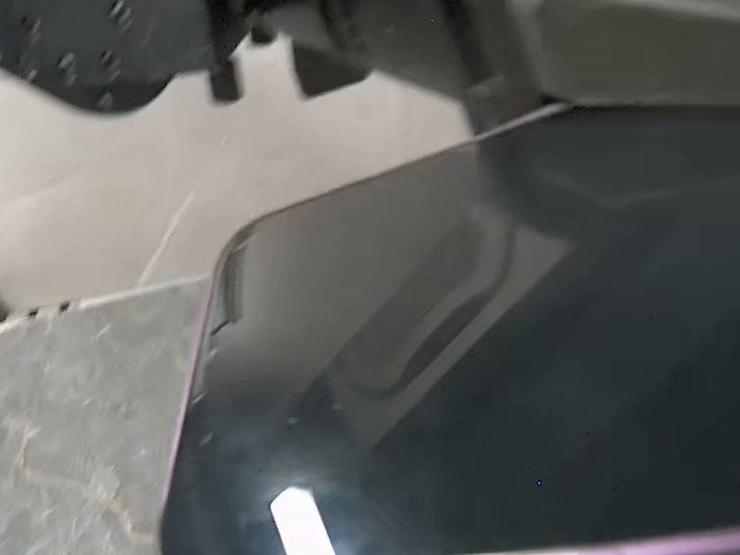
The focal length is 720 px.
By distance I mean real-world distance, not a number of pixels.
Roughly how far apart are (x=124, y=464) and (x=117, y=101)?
13.00 inches

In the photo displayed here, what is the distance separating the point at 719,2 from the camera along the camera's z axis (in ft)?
0.319

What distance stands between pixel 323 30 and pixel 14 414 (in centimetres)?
45.3

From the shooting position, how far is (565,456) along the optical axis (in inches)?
3.34

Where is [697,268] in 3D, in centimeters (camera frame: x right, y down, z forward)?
(4.1, -0.1, 9.5)

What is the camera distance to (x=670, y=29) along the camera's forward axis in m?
0.101

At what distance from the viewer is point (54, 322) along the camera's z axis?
605 millimetres

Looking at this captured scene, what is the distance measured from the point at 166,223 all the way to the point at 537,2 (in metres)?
0.643

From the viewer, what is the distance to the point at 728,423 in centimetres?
8.1

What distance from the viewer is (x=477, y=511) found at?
84mm

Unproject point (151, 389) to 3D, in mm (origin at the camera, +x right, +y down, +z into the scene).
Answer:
(-168, 80, 527)

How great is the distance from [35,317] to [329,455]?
60.6 centimetres

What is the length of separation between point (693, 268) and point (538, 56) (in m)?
0.039

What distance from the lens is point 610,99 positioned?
0.113 m

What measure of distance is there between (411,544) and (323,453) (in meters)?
0.018

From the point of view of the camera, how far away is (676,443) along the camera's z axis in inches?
3.22

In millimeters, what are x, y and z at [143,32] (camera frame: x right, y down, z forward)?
(-60, -60, 181)

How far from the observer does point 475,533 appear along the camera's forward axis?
82 mm
